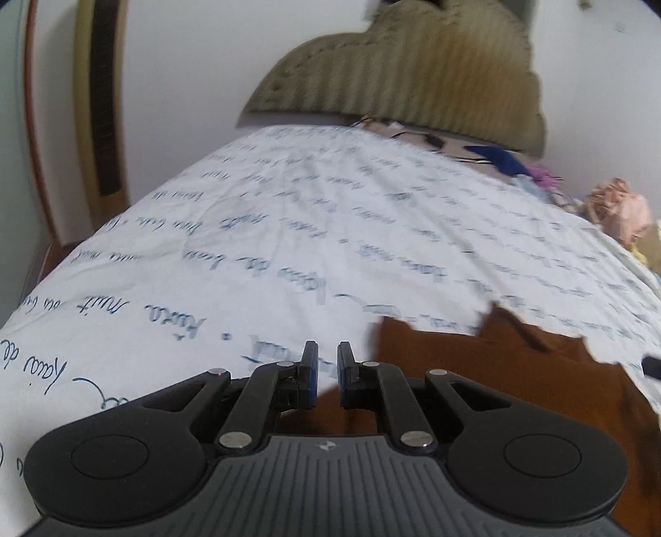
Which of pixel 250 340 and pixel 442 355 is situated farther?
pixel 442 355

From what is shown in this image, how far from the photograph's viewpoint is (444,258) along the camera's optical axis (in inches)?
12.45

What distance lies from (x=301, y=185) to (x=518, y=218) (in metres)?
0.40

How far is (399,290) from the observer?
0.27 metres

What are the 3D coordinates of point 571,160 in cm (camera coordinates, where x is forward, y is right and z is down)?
(160.6, 178.3, -83.5)

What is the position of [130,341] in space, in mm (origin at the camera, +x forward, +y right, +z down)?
(160, -121, 41)

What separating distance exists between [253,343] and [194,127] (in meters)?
0.92

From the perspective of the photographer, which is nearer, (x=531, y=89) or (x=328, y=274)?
(x=328, y=274)

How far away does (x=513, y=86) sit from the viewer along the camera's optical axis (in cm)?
123.1

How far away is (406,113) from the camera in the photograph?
3.643ft

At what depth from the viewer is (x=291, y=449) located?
0.06 metres

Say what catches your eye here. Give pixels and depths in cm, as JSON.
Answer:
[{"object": "brown garment", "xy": [495, 371], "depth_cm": 21.2}, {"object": "olive ribbed headboard", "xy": [413, 70], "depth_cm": 97.7}]

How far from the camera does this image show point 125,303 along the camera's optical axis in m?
0.18

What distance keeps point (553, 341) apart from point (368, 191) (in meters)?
0.28

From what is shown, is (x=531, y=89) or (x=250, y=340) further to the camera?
(x=531, y=89)

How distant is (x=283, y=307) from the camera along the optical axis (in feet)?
0.70

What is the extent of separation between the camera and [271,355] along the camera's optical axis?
188 mm

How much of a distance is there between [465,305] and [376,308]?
0.309 feet
